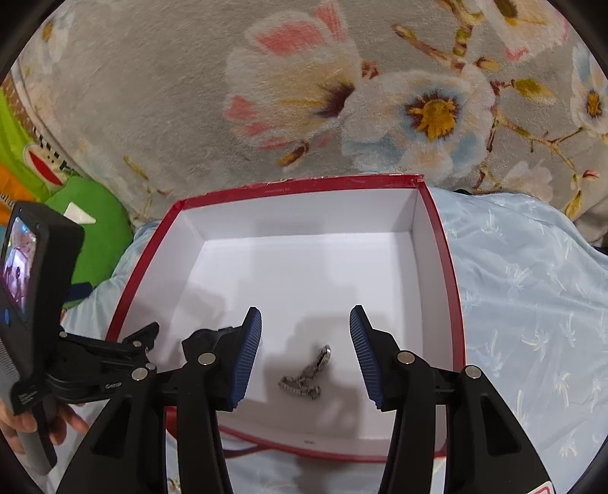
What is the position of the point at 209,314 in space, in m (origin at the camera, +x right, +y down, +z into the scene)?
(-0.121, 0.075, 0.273)

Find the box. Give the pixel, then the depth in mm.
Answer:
[452, 289], 142 mm

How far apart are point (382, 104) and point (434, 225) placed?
0.155 metres

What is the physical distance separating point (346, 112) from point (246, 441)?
324 millimetres

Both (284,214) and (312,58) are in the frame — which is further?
(284,214)

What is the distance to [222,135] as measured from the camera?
0.279 metres

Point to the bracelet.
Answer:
(306, 376)

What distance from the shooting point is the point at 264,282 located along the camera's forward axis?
28.5cm

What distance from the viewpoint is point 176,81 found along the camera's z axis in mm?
200

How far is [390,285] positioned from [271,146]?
0.761 feet

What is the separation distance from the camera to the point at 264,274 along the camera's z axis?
293 mm

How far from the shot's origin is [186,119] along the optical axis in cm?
25.3

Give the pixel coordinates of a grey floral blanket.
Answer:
(304,95)

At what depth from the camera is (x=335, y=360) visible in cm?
21.0

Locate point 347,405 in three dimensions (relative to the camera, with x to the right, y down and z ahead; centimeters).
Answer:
(3.8, 13.7, 18.1)

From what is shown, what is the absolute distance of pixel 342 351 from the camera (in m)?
0.214

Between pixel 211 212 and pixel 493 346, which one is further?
pixel 211 212

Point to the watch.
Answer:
(205,336)

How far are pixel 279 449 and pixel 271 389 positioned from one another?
0.343 feet

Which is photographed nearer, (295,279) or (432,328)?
(432,328)

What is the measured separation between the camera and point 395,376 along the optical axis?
0.226ft
